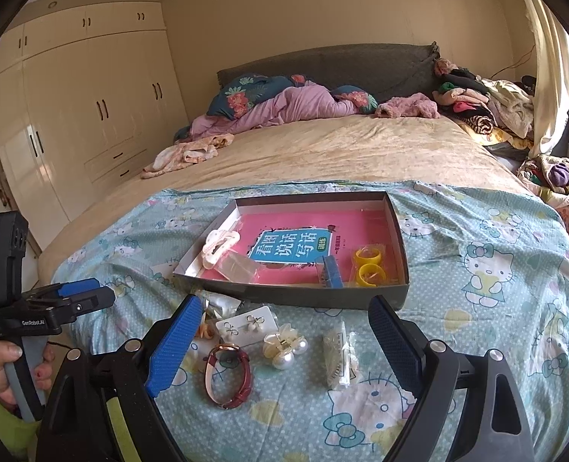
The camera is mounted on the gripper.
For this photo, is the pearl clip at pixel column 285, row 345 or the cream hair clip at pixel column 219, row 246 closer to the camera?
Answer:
The closer one is the pearl clip.
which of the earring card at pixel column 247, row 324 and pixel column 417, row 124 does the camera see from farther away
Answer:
My answer is pixel column 417, row 124.
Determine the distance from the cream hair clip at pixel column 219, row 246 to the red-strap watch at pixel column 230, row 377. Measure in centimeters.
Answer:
That's roughly 20.1 centimetres.
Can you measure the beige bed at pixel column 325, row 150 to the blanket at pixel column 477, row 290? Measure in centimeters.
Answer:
It comes to 67.0 centimetres.
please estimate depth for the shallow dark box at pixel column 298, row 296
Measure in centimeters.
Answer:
24.8 centimetres or so.
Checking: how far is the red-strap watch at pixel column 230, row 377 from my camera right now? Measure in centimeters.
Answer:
I'd say 20.5 centimetres.
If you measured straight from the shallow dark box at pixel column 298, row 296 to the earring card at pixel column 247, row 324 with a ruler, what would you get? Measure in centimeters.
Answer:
Roughly 6.4 centimetres in a straight line.
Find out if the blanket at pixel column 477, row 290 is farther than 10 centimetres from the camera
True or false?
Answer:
True
